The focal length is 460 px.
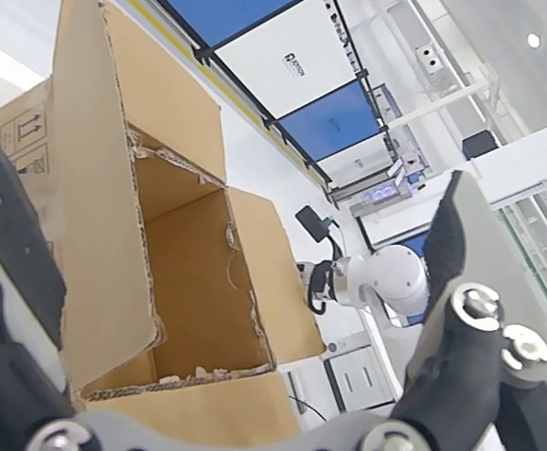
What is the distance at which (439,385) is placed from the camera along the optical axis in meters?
0.078

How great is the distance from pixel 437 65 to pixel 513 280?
7285 millimetres

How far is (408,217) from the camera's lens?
21.192ft

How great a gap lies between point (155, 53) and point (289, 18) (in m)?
3.055

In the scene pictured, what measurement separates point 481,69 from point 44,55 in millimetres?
6489

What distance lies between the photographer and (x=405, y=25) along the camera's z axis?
258.32 inches

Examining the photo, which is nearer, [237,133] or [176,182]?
[176,182]

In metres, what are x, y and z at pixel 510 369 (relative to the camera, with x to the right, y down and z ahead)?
(0.041, 0.025, 0.086)

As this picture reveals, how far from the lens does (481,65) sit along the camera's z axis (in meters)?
6.531

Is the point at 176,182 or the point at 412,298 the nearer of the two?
the point at 176,182

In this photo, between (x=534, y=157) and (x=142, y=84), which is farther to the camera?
(x=534, y=157)

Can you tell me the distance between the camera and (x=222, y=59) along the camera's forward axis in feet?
11.216

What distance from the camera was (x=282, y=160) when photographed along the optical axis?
4591 millimetres

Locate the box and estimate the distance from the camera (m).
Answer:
(182, 261), 0.563 m

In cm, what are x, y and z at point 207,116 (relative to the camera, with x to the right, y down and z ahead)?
(-8.6, -14.4, 58.6)

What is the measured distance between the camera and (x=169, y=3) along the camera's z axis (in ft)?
9.053

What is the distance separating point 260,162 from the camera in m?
3.823

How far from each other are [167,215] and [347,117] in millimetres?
4374
